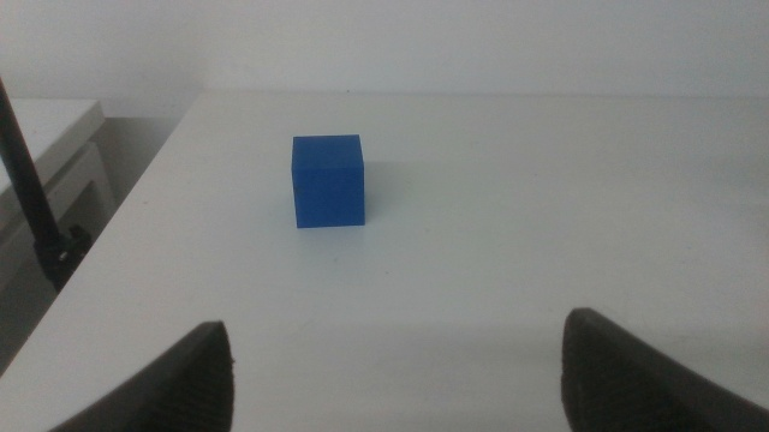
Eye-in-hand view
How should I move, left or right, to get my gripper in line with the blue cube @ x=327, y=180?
left
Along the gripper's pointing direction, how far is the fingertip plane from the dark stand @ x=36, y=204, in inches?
12.4
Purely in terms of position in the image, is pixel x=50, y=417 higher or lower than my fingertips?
lower
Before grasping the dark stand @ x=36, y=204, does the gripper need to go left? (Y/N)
Y
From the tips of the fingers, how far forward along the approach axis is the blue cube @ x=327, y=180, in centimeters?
26.3
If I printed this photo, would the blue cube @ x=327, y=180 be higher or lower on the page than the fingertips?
higher
